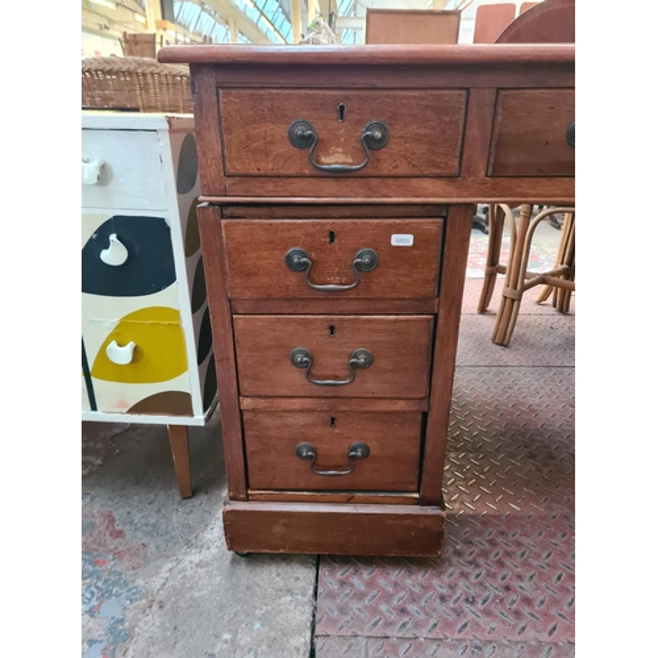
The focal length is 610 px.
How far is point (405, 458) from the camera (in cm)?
117.4
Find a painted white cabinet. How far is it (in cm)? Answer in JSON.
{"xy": [142, 274], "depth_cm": 120.7}
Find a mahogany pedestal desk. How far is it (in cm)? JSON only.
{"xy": [355, 266], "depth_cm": 100.7}
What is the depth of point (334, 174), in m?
0.96
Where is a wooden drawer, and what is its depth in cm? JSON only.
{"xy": [342, 132], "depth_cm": 93.7}
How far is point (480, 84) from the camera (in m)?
0.91
